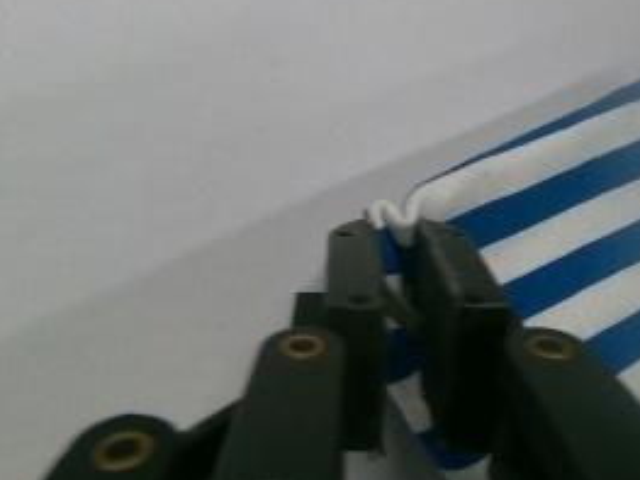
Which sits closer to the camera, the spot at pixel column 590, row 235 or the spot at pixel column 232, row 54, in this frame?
The spot at pixel column 590, row 235

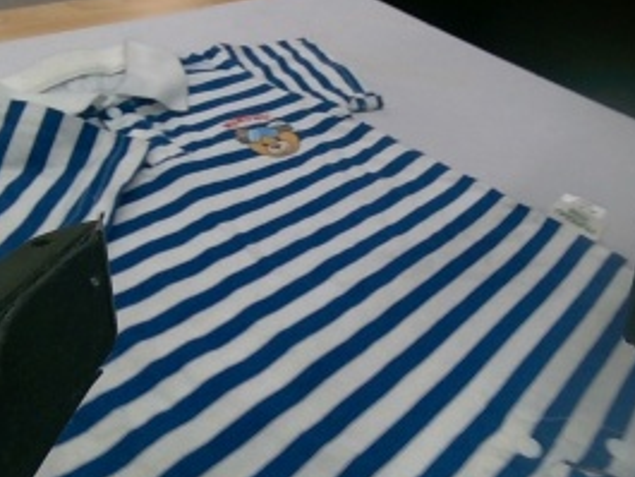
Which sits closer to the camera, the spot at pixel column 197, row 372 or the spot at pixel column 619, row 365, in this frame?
The spot at pixel column 197, row 372

